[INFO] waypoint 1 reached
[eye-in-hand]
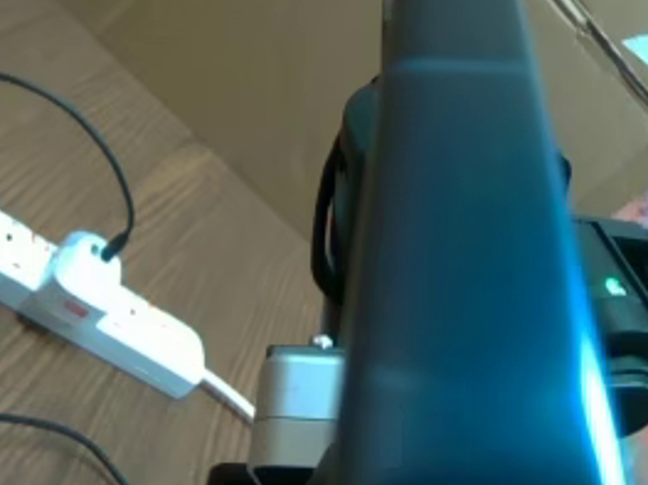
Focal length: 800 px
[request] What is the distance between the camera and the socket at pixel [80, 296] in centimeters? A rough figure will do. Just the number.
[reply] 56
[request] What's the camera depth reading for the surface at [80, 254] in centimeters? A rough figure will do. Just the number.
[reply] 58
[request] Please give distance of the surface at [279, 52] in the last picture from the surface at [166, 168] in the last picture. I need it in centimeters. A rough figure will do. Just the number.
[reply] 20
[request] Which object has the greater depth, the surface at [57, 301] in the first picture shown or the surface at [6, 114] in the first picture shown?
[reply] surface at [6, 114] in the first picture shown
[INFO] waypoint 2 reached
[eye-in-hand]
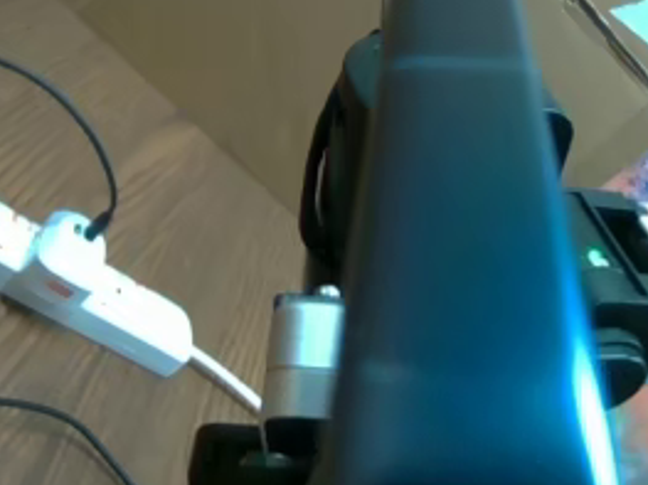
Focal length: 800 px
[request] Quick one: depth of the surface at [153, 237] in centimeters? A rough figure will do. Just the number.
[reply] 77
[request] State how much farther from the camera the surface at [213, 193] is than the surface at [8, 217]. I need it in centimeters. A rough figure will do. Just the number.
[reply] 32
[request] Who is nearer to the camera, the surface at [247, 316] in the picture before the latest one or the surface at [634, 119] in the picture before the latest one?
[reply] surface at [247, 316] in the picture before the latest one
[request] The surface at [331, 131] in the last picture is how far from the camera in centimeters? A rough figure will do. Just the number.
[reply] 24
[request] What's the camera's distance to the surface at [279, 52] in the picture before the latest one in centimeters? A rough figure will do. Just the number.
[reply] 96
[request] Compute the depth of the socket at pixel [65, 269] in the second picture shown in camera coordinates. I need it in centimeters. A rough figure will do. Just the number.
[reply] 56
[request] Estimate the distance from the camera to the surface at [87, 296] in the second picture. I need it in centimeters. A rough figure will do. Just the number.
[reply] 58
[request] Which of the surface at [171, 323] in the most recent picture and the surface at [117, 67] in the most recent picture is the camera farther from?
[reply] surface at [117, 67] in the most recent picture
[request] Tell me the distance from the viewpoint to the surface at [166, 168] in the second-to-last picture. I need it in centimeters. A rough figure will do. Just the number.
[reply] 89
